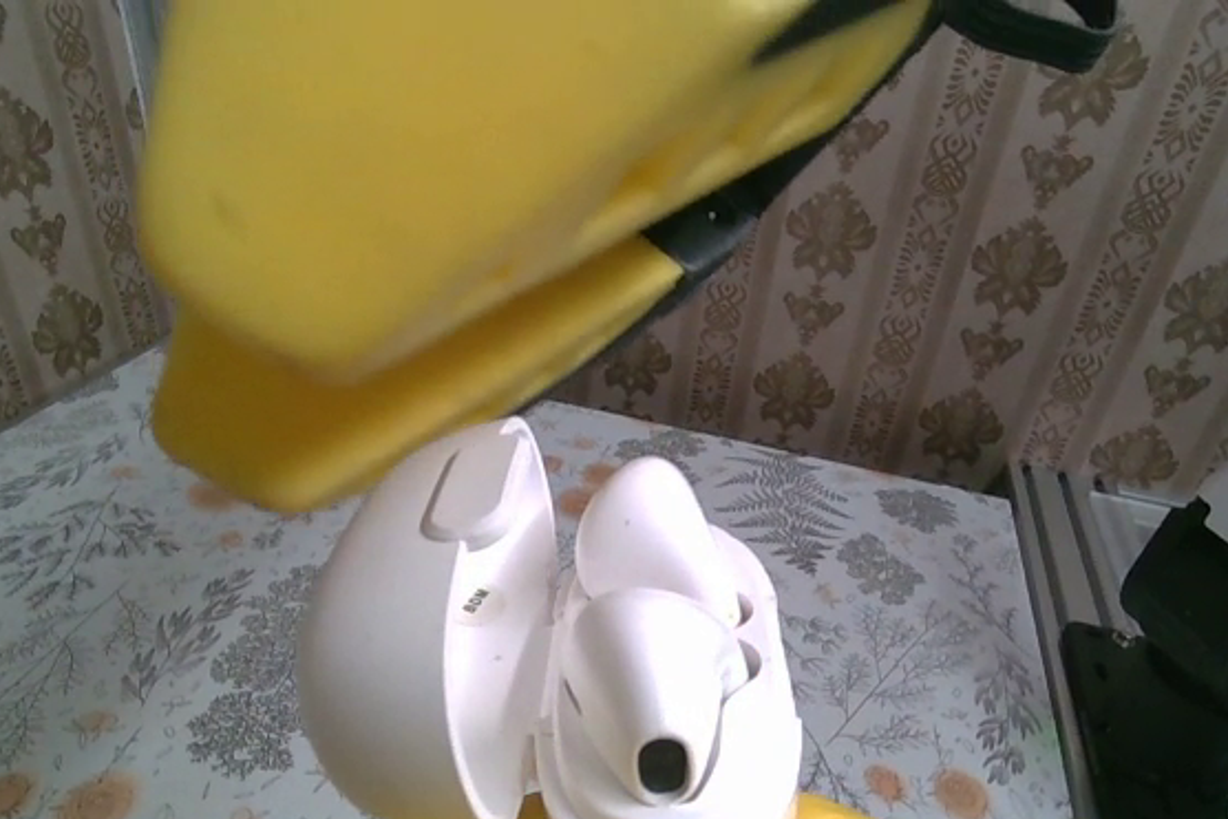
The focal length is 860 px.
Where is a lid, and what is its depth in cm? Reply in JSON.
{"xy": [425, 634], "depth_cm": 5.6}
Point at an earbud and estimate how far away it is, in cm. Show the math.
Position in the image: (652, 663)
Opposite edges: (607, 767), (683, 597)
Apparent size = √((683 - 607)² + (767 - 597)²) = 186 px
True size ≈ 1.3 cm
Depth = focal length × true size / apparent size = 860 × 1.3 / 186 = 6.0 cm
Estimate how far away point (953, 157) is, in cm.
60.3
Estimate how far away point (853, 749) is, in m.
0.45
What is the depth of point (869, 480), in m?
0.67
